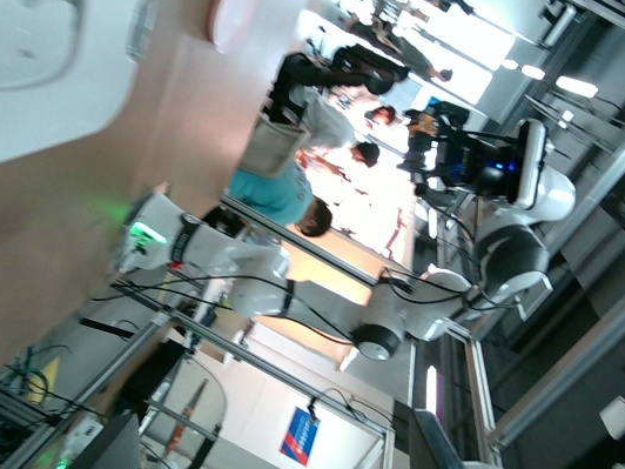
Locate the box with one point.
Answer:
(8, 67)

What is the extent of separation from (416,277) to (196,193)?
2.578 feet

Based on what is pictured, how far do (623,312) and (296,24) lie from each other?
1.28 m

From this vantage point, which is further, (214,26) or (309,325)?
(309,325)

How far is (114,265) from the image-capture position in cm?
111.0

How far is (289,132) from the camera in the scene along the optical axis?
2.33m

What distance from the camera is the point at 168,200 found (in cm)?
114.8

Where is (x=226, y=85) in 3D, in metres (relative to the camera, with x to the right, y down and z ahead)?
(-0.233, -0.401, 1.231)

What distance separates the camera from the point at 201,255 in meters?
1.10

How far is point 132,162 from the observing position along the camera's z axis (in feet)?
3.12

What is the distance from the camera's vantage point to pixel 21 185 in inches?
25.94

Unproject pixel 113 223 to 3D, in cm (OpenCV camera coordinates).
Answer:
(-44.6, -2.3, 101.0)

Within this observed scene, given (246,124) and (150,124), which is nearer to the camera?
(150,124)

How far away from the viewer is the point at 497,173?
2.258ft

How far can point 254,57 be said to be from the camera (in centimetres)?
132.7

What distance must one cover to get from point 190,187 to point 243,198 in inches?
37.38

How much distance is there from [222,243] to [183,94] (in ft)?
1.17

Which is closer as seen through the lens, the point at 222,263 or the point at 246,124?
the point at 222,263
